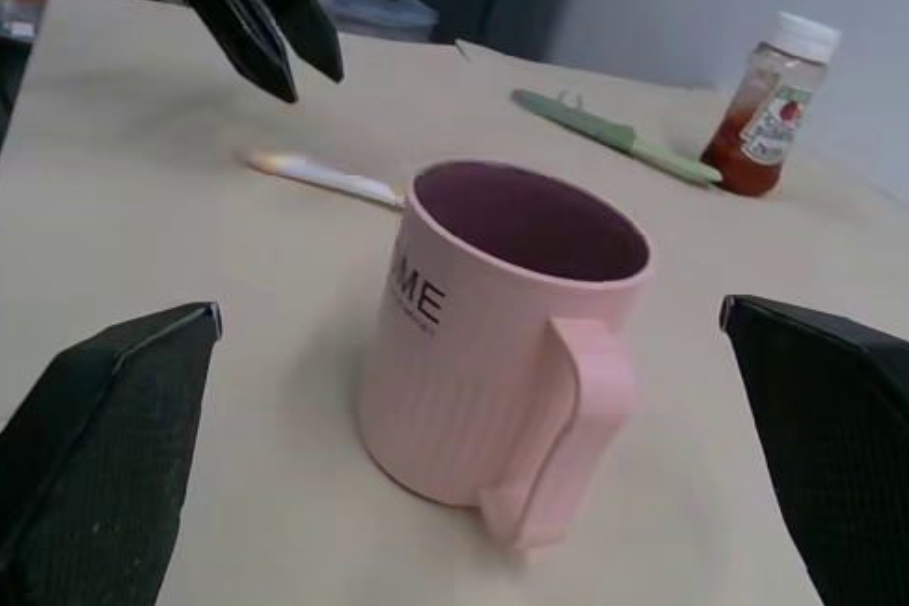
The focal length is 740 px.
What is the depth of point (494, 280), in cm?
19.9
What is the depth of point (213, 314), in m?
0.102
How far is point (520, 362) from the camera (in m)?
0.209
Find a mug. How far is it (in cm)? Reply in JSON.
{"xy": [503, 330], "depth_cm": 20.5}
